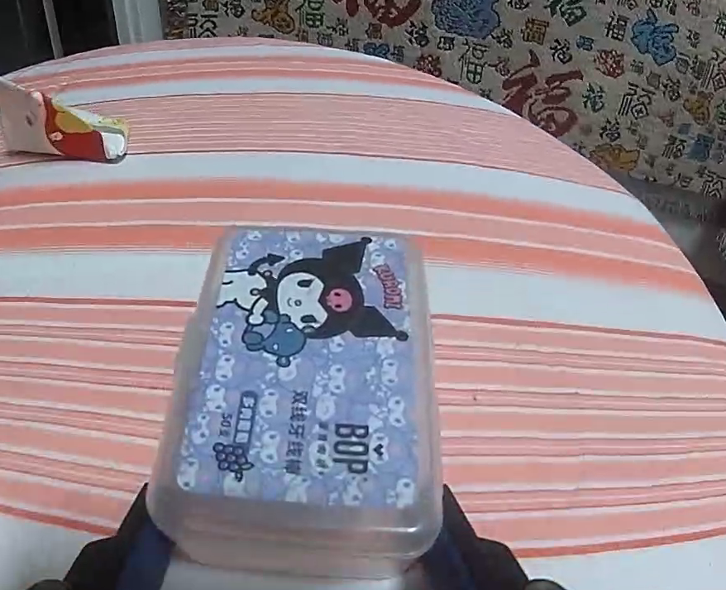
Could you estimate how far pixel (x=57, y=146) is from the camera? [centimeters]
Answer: 22.7 centimeters.
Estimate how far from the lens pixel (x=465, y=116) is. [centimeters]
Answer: 28.4 centimeters.
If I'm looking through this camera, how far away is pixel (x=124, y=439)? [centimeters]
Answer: 12.9 centimeters.
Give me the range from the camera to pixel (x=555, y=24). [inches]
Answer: 22.7 inches.
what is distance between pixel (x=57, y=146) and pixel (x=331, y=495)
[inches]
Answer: 9.5 inches.
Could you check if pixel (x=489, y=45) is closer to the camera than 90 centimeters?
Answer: Yes.
